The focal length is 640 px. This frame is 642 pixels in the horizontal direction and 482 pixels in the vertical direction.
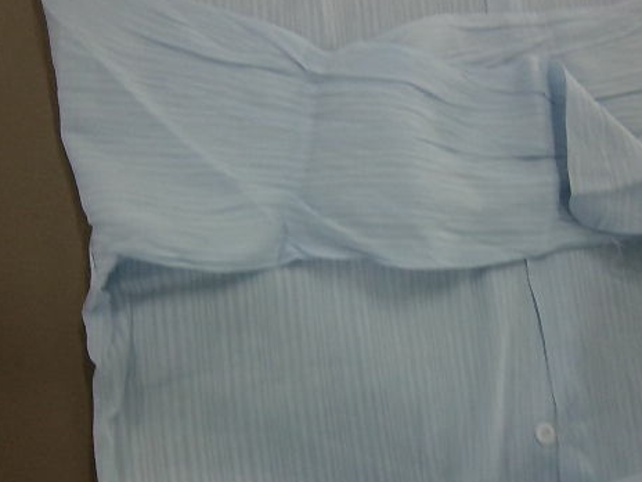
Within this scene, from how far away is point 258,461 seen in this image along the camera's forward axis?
34.9 centimetres

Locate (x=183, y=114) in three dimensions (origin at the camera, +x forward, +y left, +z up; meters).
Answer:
(0.380, 0.080, 0.074)

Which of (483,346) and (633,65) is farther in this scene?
(633,65)

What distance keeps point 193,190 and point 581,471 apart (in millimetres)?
274

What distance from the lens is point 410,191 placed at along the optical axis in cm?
38.3

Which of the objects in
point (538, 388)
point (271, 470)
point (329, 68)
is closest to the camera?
point (271, 470)

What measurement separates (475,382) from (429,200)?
111 mm

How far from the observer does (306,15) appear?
40.1cm

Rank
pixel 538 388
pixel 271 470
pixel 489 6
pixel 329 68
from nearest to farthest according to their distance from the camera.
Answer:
pixel 271 470, pixel 538 388, pixel 329 68, pixel 489 6

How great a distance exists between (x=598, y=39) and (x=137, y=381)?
0.368 m

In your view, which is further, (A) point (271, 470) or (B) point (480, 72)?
(B) point (480, 72)

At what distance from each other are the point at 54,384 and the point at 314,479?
14.9 centimetres

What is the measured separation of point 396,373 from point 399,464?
5.0 centimetres

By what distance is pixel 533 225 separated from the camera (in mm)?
399

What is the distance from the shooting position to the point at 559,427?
0.367 meters

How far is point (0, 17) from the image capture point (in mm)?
378

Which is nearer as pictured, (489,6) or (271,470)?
(271,470)

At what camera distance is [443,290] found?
381mm

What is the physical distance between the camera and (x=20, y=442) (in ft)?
1.128

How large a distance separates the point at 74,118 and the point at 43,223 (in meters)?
0.062

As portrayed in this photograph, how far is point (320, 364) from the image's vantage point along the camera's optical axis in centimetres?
35.7

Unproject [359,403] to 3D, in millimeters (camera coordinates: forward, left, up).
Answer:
(357, -21, -91)

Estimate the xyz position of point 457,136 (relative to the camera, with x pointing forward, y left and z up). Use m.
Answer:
(0.404, -0.086, 0.066)
